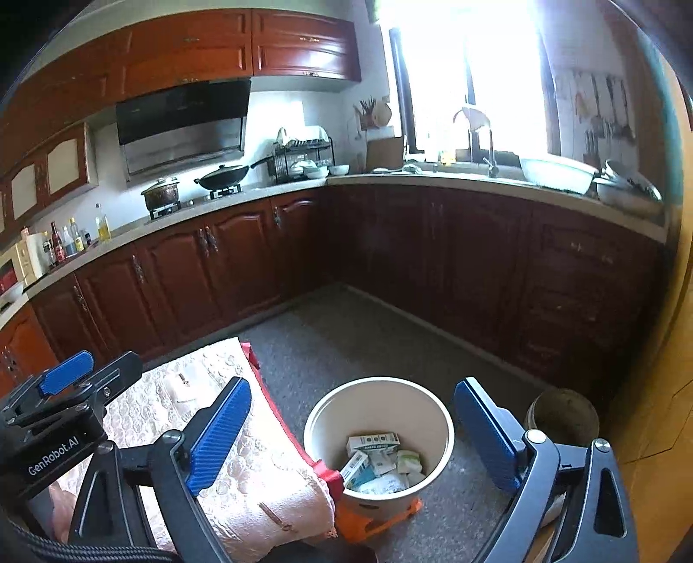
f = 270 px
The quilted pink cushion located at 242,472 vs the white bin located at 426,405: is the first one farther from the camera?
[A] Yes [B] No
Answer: [B] No
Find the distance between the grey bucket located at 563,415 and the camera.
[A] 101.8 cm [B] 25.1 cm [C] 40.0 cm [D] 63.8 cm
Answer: [D] 63.8 cm
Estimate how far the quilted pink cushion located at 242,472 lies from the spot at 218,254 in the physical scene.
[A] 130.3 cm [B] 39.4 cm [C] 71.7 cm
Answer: [A] 130.3 cm
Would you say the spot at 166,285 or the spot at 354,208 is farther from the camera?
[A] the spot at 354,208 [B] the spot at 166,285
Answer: [A] the spot at 354,208
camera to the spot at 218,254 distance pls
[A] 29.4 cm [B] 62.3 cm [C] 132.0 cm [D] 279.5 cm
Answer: [C] 132.0 cm
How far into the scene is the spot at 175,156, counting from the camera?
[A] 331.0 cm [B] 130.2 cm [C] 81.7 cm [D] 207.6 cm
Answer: [B] 130.2 cm
